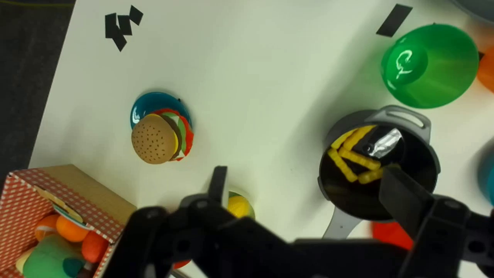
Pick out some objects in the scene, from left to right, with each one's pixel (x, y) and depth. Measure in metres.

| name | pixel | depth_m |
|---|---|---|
| red checkered box | [27, 196] | 0.445 |
| orange toy fruit | [46, 226] | 0.486 |
| orange toy fruit | [72, 233] | 0.473 |
| orange toy fruit | [94, 246] | 0.471 |
| black tape piece | [111, 27] | 0.400 |
| black tape piece | [118, 38] | 0.403 |
| black tape piece | [124, 25] | 0.395 |
| black tape piece | [136, 16] | 0.388 |
| yellow toy french fry | [337, 143] | 0.360 |
| yellow toy french fry | [351, 177] | 0.374 |
| yellow toy french fry | [356, 136] | 0.354 |
| yellow toy french fry | [371, 164] | 0.360 |
| black tape piece | [399, 13] | 0.322 |
| green plastic bowl | [431, 66] | 0.319 |

